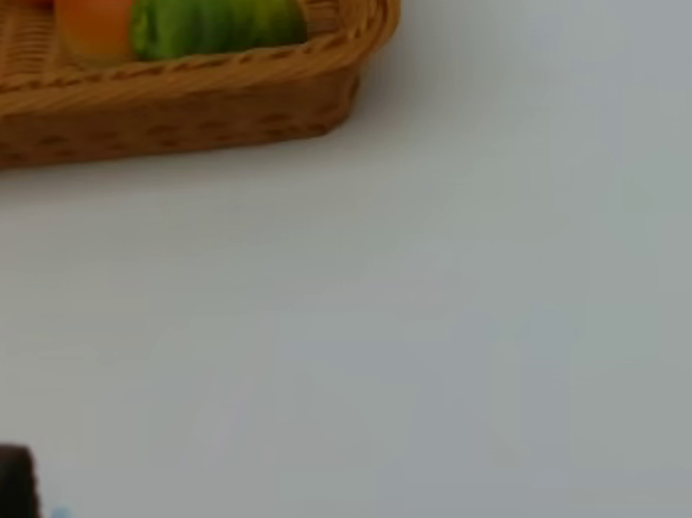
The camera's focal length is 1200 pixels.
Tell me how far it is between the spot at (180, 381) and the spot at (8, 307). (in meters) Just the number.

0.090

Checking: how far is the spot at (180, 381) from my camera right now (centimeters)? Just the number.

47.7

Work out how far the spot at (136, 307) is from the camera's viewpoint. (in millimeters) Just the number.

505

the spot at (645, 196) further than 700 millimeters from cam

no

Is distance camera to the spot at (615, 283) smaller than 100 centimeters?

yes

